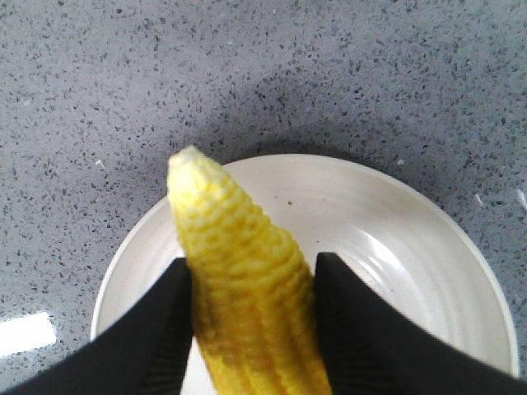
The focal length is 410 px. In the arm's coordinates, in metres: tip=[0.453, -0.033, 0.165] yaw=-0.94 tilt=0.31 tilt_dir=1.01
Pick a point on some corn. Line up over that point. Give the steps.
Corn: pixel (253, 294)
Where the gripper would land: (255, 281)
Gap right in the picture ~ 0.000 m
Gap up in the picture ~ 0.002 m
Picture right, in the arm's axes = (cos(yaw), sin(yaw)) = (cos(-0.94), sin(-0.94)) = (0.590, -0.808)
Picture up, in the arm's axes = (-sin(yaw), cos(yaw)) = (0.808, 0.590)
Move = gap right * picture right + gap up * picture up = 0.000 * (0.590, -0.808) + 0.002 * (0.808, 0.590) = (0.002, 0.001) m
Goal = tip + move = (0.453, -0.033) + (0.002, 0.001) = (0.455, -0.032) m
Distance to move = sqrt(0.002**2 + 0.001**2) = 0.002 m
Lined up already (within 0.02 m)? 0.002 < 0.02, so yes
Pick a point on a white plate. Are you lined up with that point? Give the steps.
White plate: pixel (339, 206)
Where the gripper would land: (255, 281)
Gap right in the picture ~ 0.033 m
Gap up in the picture ~ 0.011 m
Picture right, in the arm's axes = (cos(yaw), sin(yaw)) = (cos(-0.94), sin(-0.94)) = (0.590, -0.808)
Picture up, in the arm's axes = (-sin(yaw), cos(yaw)) = (0.808, 0.590)
Move = gap right * picture right + gap up * picture up = 0.033 * (0.590, -0.808) + 0.011 * (0.808, 0.590) = (0.028, -0.020) m
Goal = tip + move = (0.453, -0.033) + (0.028, -0.020) = (0.481, -0.053) m
Distance to move = sqrt(0.028**2 + (-0.020)**2) = 0.034 m
Lined up (within 0.02 m)? 0.034 >= 0.02, so no
